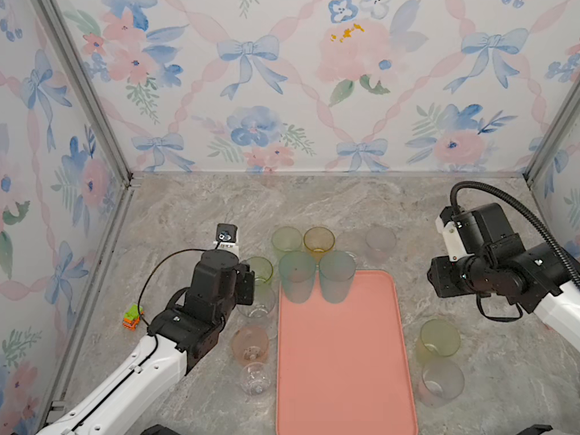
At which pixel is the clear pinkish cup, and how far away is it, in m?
(441, 382), 0.845 m
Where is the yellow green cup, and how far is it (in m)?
(433, 342), 0.910 m
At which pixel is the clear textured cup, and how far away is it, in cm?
(382, 239), 100.9 cm
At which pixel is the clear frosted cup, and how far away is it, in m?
(357, 248), 1.068 m
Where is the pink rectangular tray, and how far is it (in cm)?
(343, 381), 85.8 cm
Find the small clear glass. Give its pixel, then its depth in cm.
(255, 379), 86.7 cm
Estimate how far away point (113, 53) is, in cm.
99.2
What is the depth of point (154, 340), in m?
0.556
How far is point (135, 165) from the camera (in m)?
1.266
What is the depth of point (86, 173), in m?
1.090
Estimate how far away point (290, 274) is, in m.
0.911
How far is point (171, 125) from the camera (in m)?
1.156
